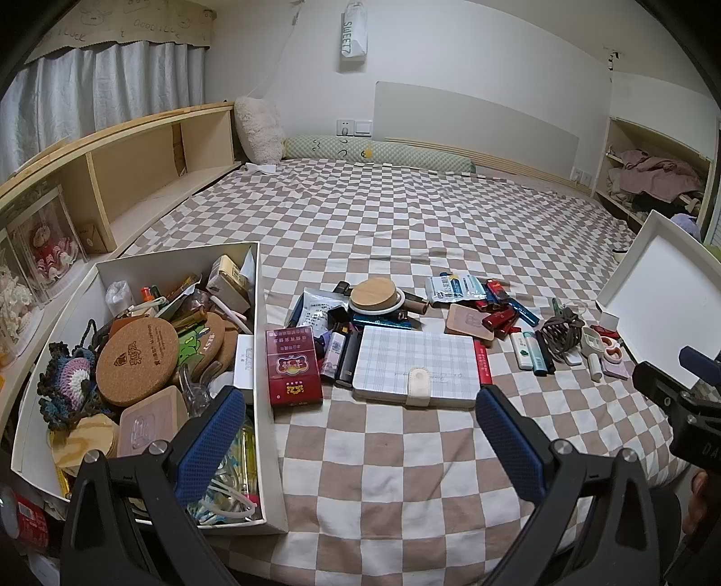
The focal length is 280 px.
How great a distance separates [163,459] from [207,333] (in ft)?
0.61

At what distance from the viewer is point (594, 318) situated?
40.8 cm

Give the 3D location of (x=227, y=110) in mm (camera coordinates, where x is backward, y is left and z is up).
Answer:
(-774, 499, 761)

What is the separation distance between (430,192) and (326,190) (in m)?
0.34

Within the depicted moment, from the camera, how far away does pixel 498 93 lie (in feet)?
2.92

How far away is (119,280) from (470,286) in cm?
53.7

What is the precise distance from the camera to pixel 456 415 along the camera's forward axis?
277 mm

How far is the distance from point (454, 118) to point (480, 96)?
18.6 cm

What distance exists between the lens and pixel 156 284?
0.30 meters

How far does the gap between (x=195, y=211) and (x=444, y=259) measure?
0.65 meters

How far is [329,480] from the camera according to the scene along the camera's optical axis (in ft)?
0.72

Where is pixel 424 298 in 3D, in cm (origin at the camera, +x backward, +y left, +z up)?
(-44.1, -10.8, 1.7)

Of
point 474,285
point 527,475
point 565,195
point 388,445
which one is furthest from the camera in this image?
point 565,195

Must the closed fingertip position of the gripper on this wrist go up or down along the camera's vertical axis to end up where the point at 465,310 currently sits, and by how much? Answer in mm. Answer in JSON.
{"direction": "up", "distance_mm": 32}

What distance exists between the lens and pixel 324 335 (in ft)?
1.13

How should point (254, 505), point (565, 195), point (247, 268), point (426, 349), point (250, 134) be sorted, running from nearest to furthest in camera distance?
point (254, 505)
point (247, 268)
point (426, 349)
point (250, 134)
point (565, 195)

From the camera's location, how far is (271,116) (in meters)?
0.92

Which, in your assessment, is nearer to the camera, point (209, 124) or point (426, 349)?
point (426, 349)

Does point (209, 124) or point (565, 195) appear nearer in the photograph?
point (209, 124)

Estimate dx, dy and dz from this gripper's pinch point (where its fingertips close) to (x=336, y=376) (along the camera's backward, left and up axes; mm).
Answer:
(-172, 23, -41)

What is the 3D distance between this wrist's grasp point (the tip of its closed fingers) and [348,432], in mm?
157

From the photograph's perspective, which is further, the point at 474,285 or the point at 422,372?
the point at 474,285

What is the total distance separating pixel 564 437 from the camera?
23.9cm

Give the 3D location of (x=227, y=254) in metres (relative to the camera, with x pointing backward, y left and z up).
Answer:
(-0.314, 0.161, 0.068)

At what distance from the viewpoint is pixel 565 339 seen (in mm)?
328

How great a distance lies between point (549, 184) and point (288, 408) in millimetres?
1565

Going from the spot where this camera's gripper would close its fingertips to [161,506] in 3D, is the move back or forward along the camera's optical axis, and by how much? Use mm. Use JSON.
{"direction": "back", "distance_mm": 90}
